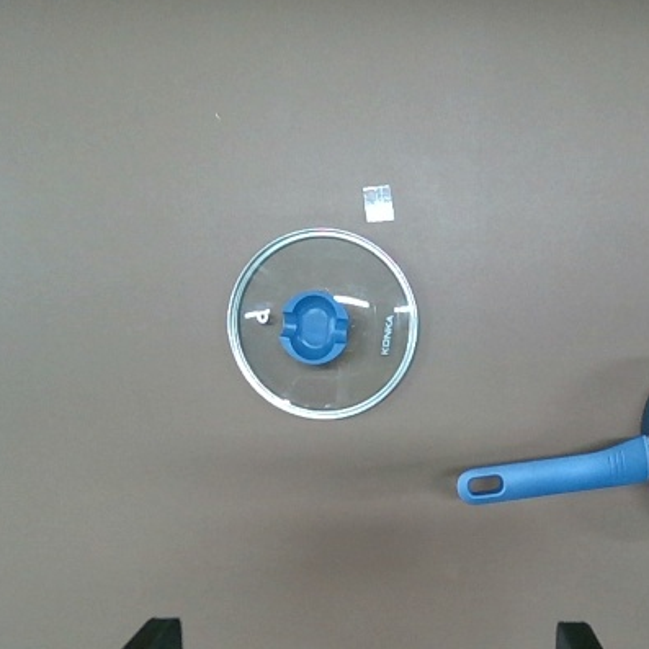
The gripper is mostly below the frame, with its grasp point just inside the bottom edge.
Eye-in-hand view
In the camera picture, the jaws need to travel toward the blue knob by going up.
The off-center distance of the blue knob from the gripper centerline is 0.072 metres left.
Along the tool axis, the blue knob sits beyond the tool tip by 0.375 metres.
